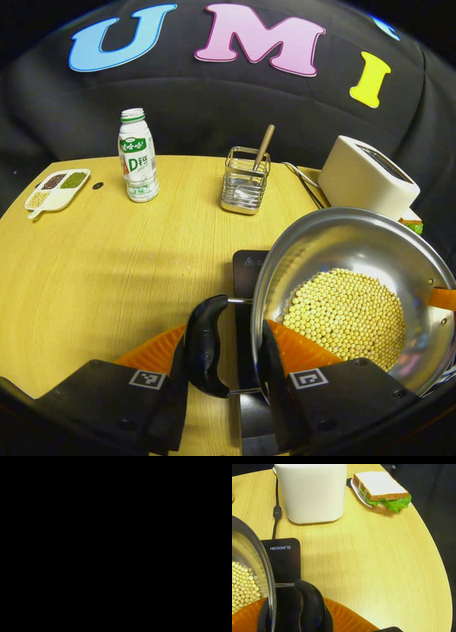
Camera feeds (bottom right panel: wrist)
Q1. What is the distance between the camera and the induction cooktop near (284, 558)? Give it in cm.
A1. 23.1 cm

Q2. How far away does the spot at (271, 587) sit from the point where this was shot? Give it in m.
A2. 0.117 m

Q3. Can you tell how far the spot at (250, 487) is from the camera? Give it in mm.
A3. 389 mm

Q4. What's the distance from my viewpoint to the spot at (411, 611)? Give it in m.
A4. 0.248 m

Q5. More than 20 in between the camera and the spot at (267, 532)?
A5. No

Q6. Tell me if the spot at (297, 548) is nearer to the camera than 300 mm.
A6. Yes

